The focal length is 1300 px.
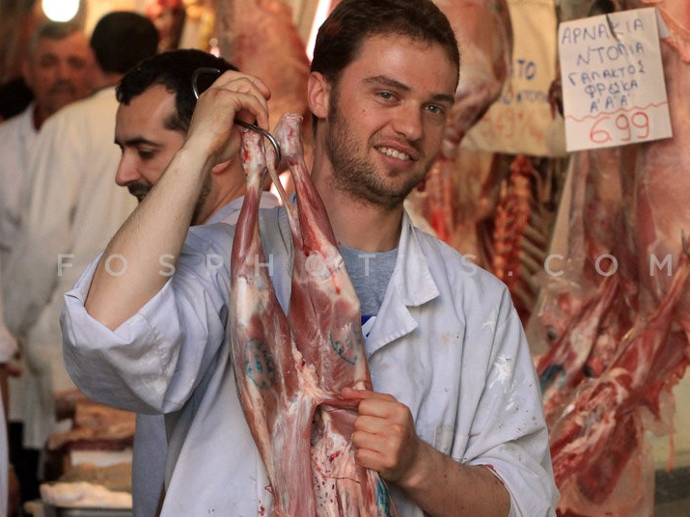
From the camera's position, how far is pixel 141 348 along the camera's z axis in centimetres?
211

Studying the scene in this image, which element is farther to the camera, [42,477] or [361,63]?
[42,477]

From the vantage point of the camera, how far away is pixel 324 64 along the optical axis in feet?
8.25

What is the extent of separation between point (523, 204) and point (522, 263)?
11.8 inches

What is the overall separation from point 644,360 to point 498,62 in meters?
1.10

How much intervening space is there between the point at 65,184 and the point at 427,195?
1.75 m

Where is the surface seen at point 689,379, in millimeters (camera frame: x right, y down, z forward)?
(1036, 364, 3901)

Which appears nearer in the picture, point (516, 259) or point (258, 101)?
point (258, 101)

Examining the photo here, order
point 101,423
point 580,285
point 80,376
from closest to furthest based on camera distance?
point 80,376 → point 580,285 → point 101,423

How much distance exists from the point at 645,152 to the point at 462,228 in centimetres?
100

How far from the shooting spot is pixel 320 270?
2231 millimetres

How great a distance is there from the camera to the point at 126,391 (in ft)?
7.14

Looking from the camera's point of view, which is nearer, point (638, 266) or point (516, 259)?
point (638, 266)

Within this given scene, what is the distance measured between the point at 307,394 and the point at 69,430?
2.94 meters

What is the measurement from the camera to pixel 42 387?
5.78 m

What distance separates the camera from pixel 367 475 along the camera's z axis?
2184 mm

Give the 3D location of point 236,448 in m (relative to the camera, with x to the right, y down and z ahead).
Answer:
(-0.19, 0.33, 2.27)

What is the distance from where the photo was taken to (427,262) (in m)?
2.45

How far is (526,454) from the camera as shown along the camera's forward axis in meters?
2.35

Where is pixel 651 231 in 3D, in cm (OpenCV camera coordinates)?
(89, -8, 377)

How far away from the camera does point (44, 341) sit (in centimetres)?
565

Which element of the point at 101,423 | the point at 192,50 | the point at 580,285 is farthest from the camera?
the point at 101,423

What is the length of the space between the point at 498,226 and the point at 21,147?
112 inches
